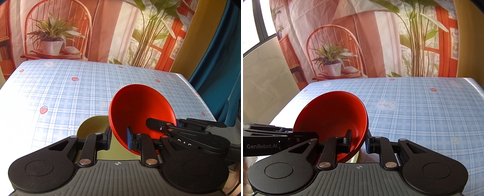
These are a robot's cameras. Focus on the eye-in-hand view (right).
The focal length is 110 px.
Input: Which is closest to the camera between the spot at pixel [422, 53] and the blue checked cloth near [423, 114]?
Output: the blue checked cloth near [423, 114]
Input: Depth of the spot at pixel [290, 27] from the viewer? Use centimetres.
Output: 57.4cm
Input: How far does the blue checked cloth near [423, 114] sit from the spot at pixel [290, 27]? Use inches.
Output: 37.9in
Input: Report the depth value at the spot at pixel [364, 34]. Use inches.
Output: 19.1in
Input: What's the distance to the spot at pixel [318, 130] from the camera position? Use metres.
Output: 0.167m
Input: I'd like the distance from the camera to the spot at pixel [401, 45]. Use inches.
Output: 18.2in
